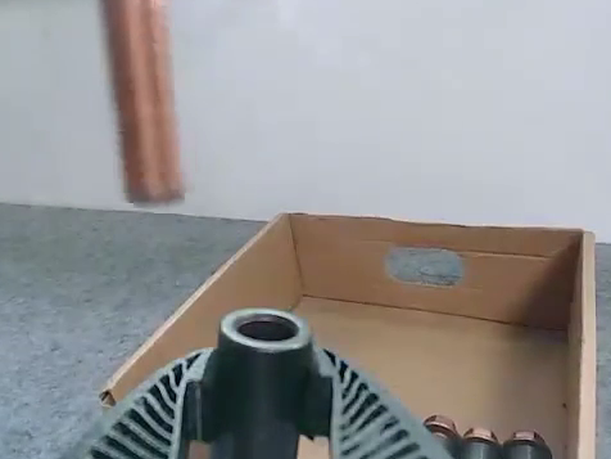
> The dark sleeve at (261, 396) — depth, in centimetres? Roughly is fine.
The dark sleeve at (261, 396) appears at a camera distance of 11 centimetres.
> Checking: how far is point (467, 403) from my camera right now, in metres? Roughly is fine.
Point (467, 403) lies at roughly 0.30 metres from the camera.
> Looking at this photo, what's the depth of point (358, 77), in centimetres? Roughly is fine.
In this image, the depth of point (358, 77) is roughly 46 centimetres.
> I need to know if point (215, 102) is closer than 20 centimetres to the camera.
No.
